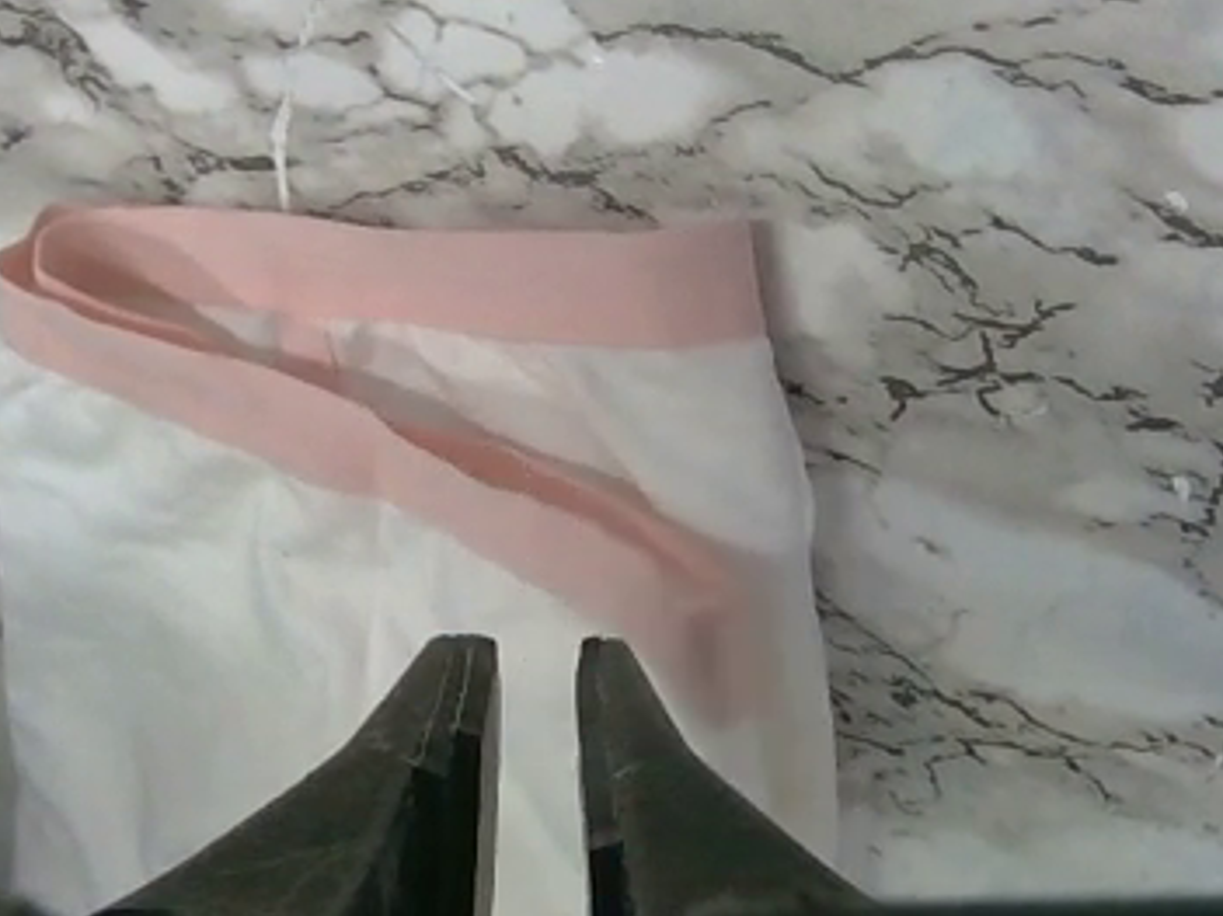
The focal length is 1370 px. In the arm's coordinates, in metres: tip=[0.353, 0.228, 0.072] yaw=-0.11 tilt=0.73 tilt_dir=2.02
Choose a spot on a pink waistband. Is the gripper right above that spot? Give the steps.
Pink waistband: at (106, 287)
Going straight down, the gripper lands at: (704, 537)
Error right in the image: about -0.107 m
Error up in the image: about 0.031 m
Image right, in the arm's axes = (cos(yaw), sin(yaw)) = (cos(-0.11), sin(-0.11)) = (0.994, -0.110)
Image up, in the arm's axes = (-sin(yaw), cos(yaw)) = (0.110, 0.994)
Move = error right * image right + error up * image up = -0.107 * (0.994, -0.110) + 0.031 * (0.110, 0.994) = (-0.103, 0.043) m
Target = tip + move = (0.353, 0.228) + (-0.103, 0.043) = (0.250, 0.271) m
Length of the move = sqrt((-0.103)^2 + 0.043^2) = 0.112 m
Lined up (within 0.02 m)? 0.112 >= 0.02, so no
